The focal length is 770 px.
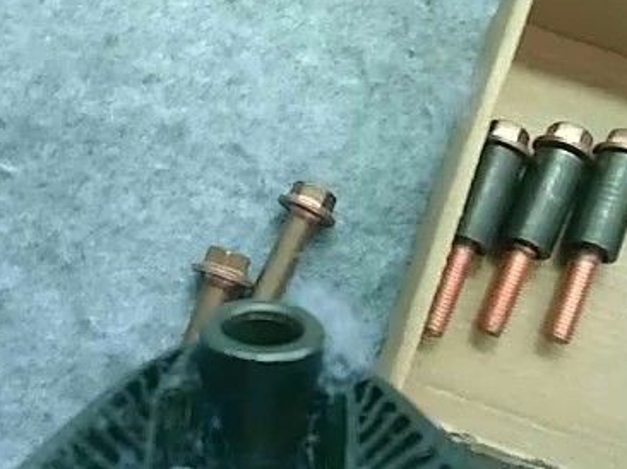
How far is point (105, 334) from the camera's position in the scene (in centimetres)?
25.1

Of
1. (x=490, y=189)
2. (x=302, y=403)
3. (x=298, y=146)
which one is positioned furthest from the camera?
(x=298, y=146)

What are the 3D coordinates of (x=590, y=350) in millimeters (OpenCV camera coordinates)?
(91, 38, 257)

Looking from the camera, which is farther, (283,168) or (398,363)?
(283,168)

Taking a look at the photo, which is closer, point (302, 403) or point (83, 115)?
point (302, 403)

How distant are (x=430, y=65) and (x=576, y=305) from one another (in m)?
0.099

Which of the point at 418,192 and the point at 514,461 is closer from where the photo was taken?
the point at 514,461

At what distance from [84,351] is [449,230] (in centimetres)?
12.4

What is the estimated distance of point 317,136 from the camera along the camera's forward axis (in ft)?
0.893

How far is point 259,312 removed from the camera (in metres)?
0.120

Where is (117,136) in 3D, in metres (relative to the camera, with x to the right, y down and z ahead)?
(-0.069, -0.034, 0.268)

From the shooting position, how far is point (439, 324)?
0.807ft

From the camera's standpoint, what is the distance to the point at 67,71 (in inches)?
10.75

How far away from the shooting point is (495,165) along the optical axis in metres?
0.252

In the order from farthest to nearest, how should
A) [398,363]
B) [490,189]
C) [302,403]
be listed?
1. [490,189]
2. [398,363]
3. [302,403]

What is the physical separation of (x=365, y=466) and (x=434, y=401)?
0.512 feet

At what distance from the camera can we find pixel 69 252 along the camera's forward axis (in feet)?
0.844

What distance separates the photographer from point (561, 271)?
26.3 centimetres

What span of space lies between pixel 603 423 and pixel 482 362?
43 mm

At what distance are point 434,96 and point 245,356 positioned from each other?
191 mm

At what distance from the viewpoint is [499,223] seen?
0.828 ft

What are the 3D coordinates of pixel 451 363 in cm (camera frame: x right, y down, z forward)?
(4.5, 4.2, 25.4)

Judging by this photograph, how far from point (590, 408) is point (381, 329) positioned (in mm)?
71
